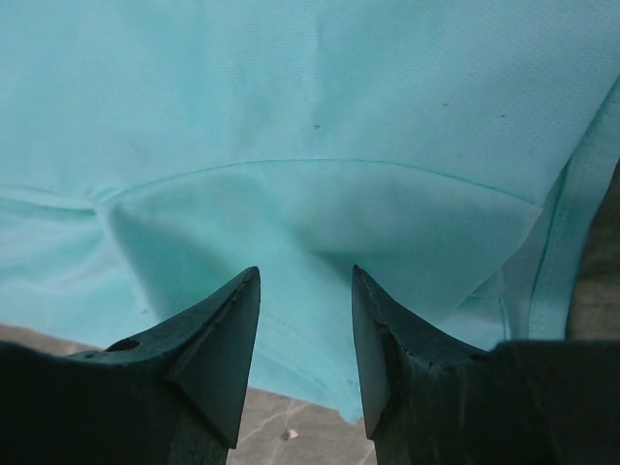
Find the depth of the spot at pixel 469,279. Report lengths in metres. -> 0.149
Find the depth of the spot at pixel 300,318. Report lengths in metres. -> 0.196
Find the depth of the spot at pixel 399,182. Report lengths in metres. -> 0.142
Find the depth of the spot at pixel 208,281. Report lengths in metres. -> 0.186
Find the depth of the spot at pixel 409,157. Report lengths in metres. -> 0.139
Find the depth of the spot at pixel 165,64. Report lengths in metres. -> 0.158
